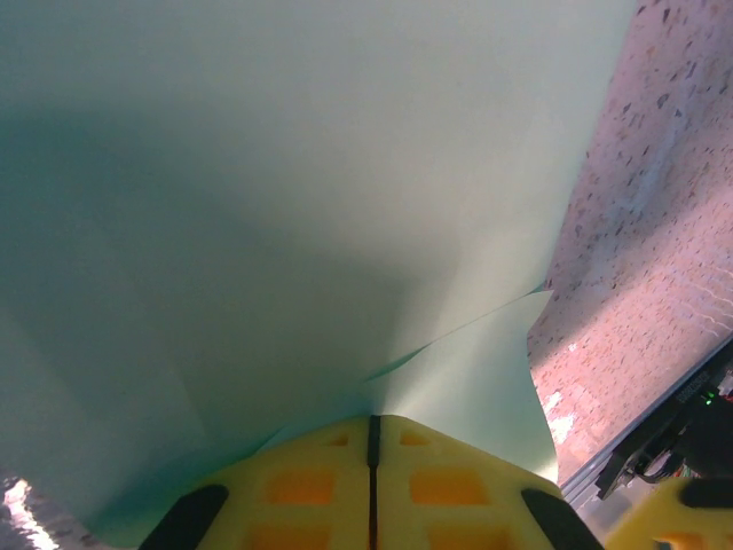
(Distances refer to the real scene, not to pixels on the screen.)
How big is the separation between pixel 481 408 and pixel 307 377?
6.4 centimetres

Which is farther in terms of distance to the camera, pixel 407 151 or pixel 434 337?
pixel 434 337

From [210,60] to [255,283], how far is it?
27 mm

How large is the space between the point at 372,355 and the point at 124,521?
46 millimetres

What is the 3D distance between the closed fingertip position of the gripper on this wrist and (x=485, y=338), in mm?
34

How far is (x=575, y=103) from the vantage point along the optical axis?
7.9 centimetres

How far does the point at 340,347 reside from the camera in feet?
0.245

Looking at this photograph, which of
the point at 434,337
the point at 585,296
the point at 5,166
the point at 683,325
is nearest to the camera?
the point at 5,166

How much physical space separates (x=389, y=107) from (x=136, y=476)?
0.062 metres

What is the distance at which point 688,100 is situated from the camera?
0.343ft

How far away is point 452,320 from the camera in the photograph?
0.091 metres

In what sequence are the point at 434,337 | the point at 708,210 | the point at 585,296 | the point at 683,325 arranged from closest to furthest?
the point at 434,337, the point at 585,296, the point at 708,210, the point at 683,325

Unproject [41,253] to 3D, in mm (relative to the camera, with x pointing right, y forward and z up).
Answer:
(-31, 42, 2)

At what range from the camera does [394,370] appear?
88 mm

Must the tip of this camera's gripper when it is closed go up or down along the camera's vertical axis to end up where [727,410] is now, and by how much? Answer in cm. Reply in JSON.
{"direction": "down", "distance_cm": 7.1}

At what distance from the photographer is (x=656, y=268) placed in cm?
15.7

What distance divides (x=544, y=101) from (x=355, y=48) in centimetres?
3.9

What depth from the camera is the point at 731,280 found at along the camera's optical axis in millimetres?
252

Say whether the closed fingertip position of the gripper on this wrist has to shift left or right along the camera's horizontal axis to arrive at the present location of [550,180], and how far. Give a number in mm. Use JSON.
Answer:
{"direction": "right", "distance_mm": 35}

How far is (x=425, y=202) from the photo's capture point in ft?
0.227

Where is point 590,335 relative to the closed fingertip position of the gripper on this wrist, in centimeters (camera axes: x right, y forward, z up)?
(7.5, 5.8, 1.4)

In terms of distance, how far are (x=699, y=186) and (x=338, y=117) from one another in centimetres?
13.9

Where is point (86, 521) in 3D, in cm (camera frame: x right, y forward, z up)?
(-3.9, 6.2, -3.5)

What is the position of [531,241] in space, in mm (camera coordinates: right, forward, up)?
(35, 95, 7)

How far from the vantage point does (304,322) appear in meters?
0.067

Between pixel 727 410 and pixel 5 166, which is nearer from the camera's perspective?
pixel 5 166

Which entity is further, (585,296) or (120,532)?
(585,296)
